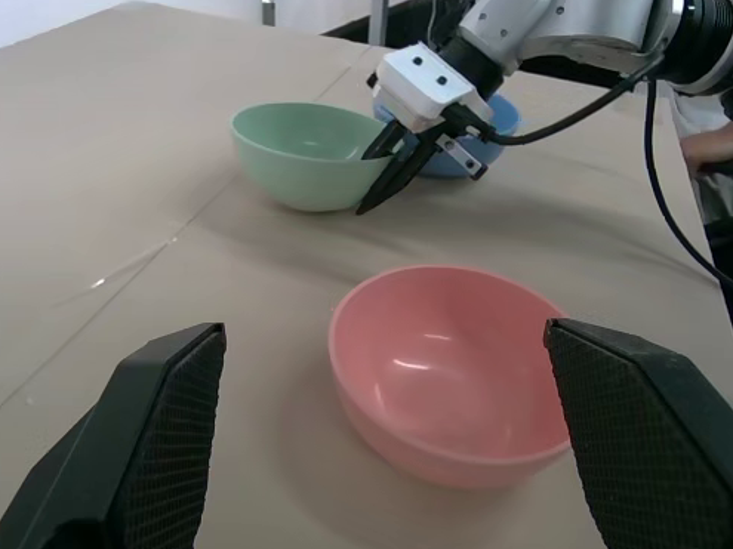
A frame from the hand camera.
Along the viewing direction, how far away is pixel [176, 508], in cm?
7.2
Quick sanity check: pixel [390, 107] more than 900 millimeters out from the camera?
no
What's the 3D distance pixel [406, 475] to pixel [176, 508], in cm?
22.7
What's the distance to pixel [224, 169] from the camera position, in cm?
51.2
